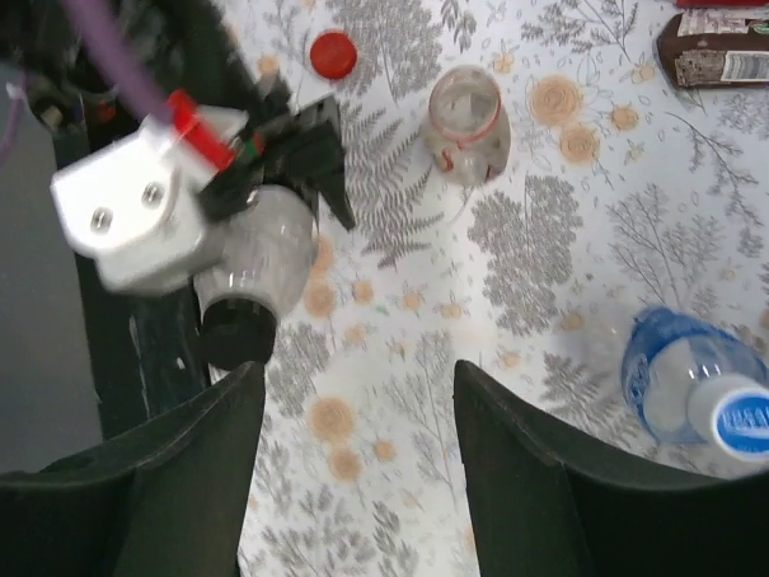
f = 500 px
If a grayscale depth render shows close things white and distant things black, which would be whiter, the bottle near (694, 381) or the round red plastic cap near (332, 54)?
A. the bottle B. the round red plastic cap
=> A
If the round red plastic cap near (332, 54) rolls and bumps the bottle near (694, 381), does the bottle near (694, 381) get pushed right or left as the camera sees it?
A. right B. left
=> A
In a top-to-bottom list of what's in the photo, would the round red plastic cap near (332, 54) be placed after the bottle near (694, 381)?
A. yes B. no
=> B
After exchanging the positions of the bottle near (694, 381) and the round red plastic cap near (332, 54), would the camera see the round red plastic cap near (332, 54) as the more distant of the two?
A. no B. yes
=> A
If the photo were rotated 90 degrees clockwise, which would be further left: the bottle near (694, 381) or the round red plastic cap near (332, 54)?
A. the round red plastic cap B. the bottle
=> B
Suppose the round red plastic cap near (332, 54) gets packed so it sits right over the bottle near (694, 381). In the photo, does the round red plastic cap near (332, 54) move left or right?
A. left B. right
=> B
